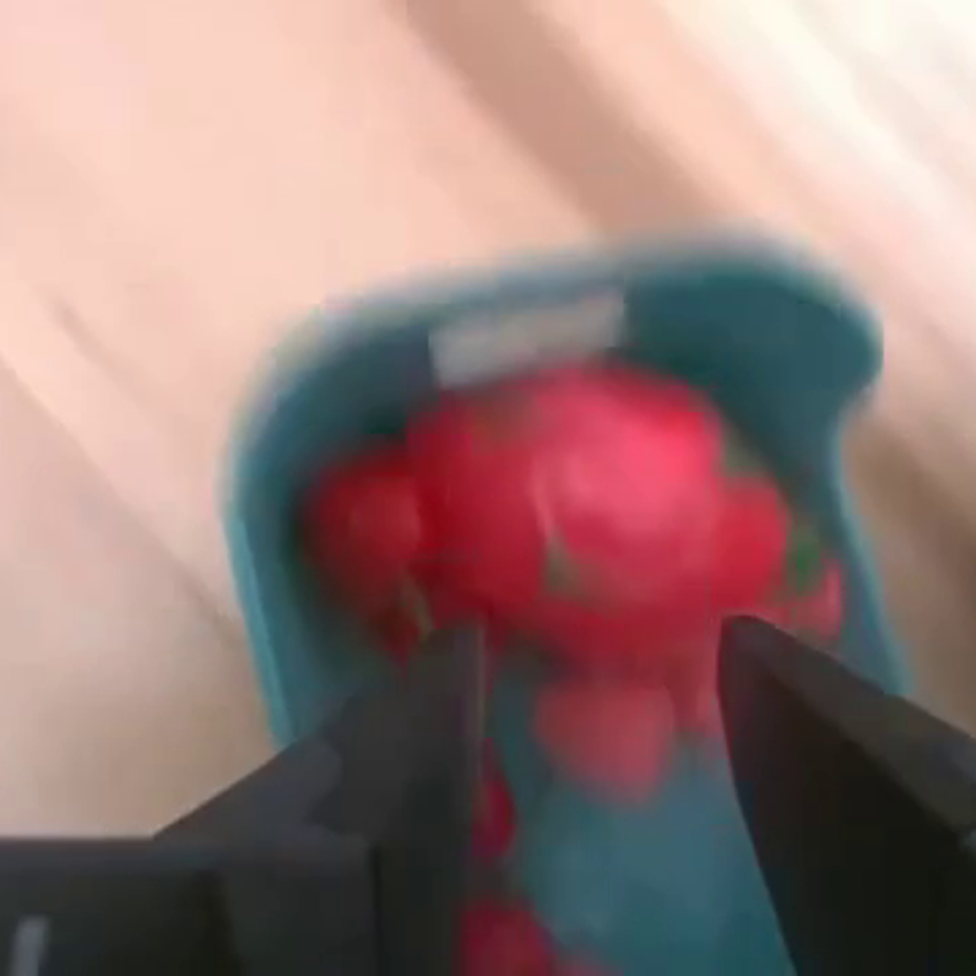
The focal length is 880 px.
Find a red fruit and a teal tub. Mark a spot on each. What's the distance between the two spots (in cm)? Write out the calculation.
Red fruit: pixel (605, 719), depth: about 15.6 cm
Teal tub: pixel (719, 313), depth: about 14.4 cm
Gap in the image plane: about 7.2 cm
Depth gap = 15.6 - 14.4 = 1.2 cm
Total distance = sqrt(gap in the image plane^2 + depth gap^2) = sqrt(7.2^2 + 1.2^2) = 7.3 cm
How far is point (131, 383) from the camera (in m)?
0.17
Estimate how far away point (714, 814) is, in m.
0.17
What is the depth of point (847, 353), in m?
0.14
